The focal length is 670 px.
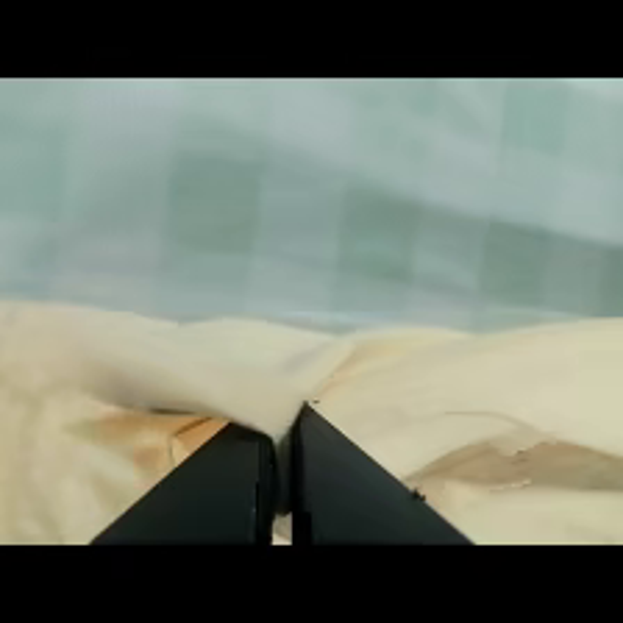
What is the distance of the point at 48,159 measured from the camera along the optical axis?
250 mm

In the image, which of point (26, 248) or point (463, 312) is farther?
point (463, 312)

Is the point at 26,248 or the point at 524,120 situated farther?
the point at 524,120

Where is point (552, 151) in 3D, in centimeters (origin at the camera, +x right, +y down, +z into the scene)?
(13.1, -8.6, 33.4)

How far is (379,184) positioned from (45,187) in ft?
0.465

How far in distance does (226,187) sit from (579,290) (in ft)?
0.618

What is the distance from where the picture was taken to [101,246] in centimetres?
25.9

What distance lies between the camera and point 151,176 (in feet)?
0.868

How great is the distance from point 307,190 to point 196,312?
72 millimetres

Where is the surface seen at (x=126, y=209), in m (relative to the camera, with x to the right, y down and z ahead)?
(-0.064, -0.044, 0.262)

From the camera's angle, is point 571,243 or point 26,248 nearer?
point 26,248

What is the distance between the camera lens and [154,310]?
0.880ft

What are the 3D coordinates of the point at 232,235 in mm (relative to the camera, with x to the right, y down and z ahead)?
(-24, -36, 278)

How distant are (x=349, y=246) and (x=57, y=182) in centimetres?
12.4

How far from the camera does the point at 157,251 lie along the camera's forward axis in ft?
0.877

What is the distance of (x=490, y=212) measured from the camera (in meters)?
0.323

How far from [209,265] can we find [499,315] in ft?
0.486

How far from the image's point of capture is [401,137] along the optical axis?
0.997 ft

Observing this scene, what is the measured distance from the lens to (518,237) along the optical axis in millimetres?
330

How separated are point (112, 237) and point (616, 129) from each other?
26.3cm

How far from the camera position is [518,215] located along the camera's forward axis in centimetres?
32.9
